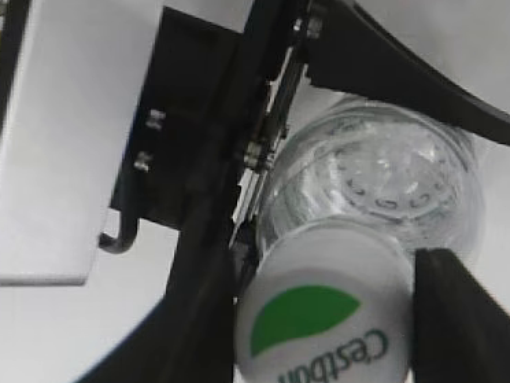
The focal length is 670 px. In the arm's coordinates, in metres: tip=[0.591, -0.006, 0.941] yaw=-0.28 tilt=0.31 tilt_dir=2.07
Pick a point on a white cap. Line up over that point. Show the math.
White cap: at (324, 350)
Where the gripper would land: (327, 300)
Gap right in the picture ≈ 0.003 m
Gap up in the picture ≈ -0.002 m
Picture right, in the arm's axes = (cos(yaw), sin(yaw)) = (cos(-0.28), sin(-0.28)) = (0.961, -0.276)
Picture up, in the arm's axes = (-sin(yaw), cos(yaw)) = (0.276, 0.961)
Move = gap right × picture right + gap up × picture up = 0.003 × (0.961, -0.276) + (-0.002) × (0.276, 0.961) = (0.002, -0.003) m
Target = tip + move = (0.591, -0.006) + (0.002, -0.003) = (0.593, -0.009) m
Distance to move = √(0.002² + (-0.003)²) = 0.004 m
Lined up already (within 0.02 m)? 0.004 < 0.02, so yes
